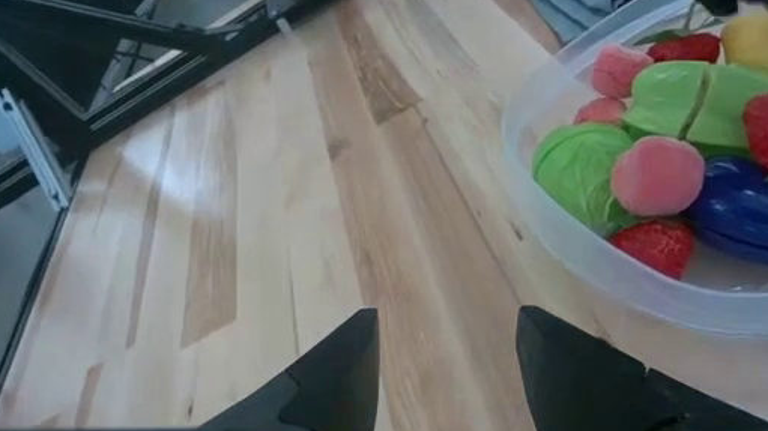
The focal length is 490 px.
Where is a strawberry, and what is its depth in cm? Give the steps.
Location: (657, 241)
Edge pixels: (629, 227), (690, 258)
Size in the image = sqrt((690 - 629)**2 + (258 - 227)**2) = 68 px
Real size ~ 2.6 cm
Depth = focal length * real size / size in the image = 490 * 2.6 / 68 = 18.7 cm
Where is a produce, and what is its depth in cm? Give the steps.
Location: (660, 170)
Edge pixels: (658, 137), (658, 215)
Size in the image = 215 - 137 = 78 px
Real size ~ 2.9 cm
Depth = focal length * real size / size in the image = 490 * 2.9 / 78 = 18.2 cm
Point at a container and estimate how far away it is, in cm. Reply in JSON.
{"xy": [737, 299], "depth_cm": 14.6}
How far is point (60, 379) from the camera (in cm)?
36.4
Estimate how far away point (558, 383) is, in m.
0.082
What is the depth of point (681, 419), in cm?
5.8
